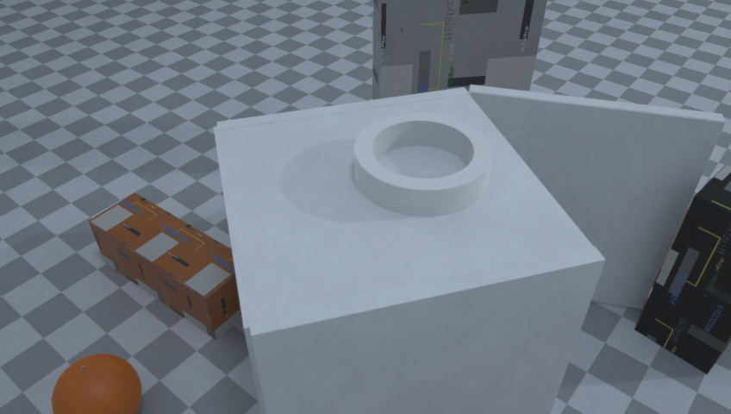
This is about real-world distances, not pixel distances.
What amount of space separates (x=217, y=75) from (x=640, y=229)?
2.604ft

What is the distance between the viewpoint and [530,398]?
48.2cm

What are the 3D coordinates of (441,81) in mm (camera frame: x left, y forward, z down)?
(-99, 779, -163)

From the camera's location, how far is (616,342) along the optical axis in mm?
647

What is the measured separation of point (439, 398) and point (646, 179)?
302 mm

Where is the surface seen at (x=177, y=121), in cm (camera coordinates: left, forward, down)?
(31.1, 99.2, -14.2)

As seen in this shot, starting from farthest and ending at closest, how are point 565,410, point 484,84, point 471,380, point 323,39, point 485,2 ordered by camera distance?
point 323,39 > point 484,84 > point 485,2 > point 565,410 > point 471,380

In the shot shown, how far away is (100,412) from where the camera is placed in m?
0.53

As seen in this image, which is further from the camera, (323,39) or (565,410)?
(323,39)

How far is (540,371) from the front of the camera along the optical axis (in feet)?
1.51

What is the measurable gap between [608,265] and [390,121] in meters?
0.33

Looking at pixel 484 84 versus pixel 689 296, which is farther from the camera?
pixel 484 84

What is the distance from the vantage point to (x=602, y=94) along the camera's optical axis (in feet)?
3.47

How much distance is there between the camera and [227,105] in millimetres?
1030

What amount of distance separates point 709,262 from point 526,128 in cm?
20.9

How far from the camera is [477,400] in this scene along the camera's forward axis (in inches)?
18.14

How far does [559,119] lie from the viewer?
1.829 feet
